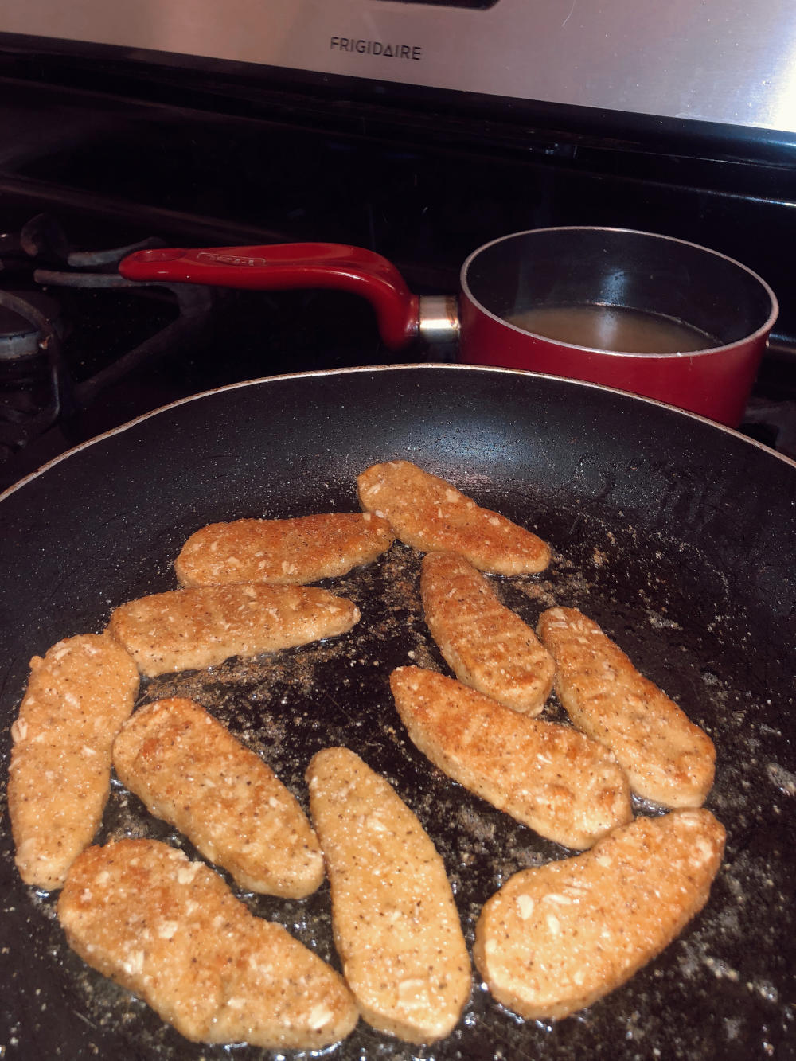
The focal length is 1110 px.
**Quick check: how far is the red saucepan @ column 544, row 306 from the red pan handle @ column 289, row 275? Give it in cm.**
13.5 cm.

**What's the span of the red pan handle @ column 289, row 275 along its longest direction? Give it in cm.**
14.5 cm.

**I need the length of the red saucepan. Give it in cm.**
32.1 cm.

